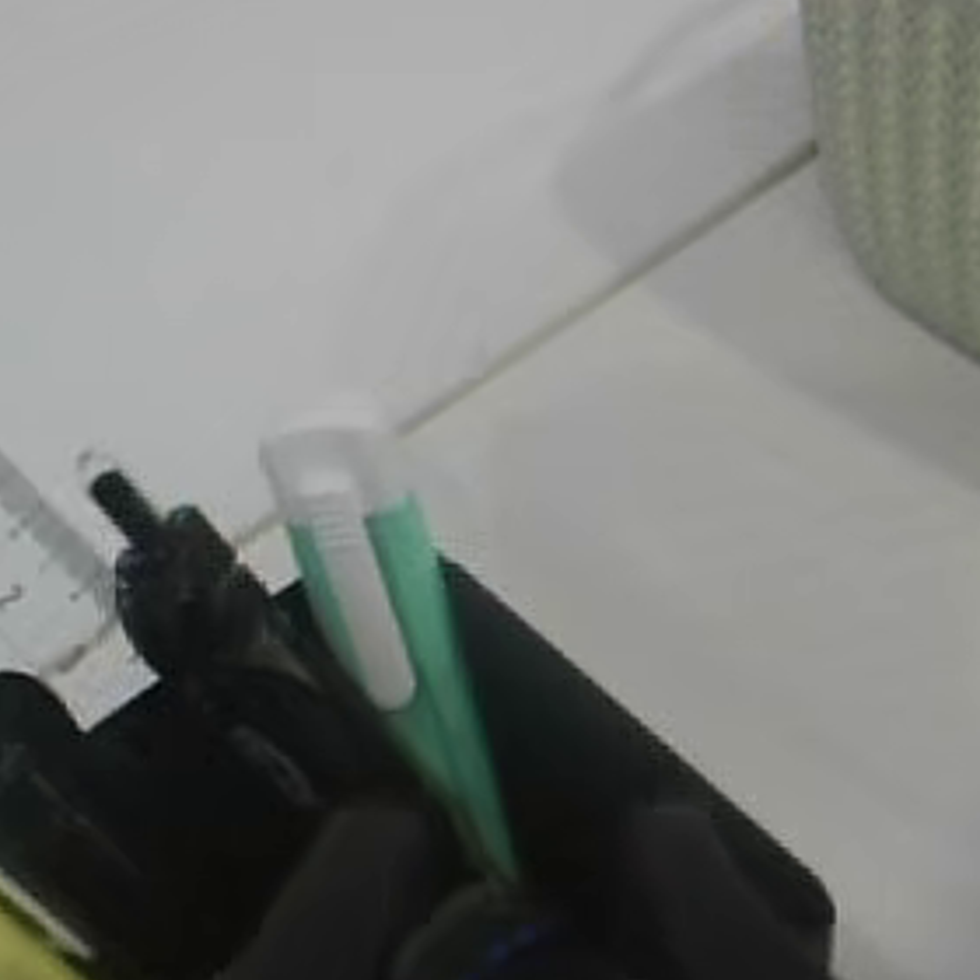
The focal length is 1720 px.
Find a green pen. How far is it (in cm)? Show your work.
Position in the image: (365, 551)
Edge pixels: (345, 667), (452, 632)
Apparent span = sqrt((452 - 345)**2 + (667 - 632)**2) = 113 px
True span ~ 1.3 cm
Distance = focal length * true span / apparent span = 1720 * 1.3 / 113 = 19.8 cm
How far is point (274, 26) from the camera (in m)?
0.46
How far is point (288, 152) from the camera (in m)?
0.43
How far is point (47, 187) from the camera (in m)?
0.43
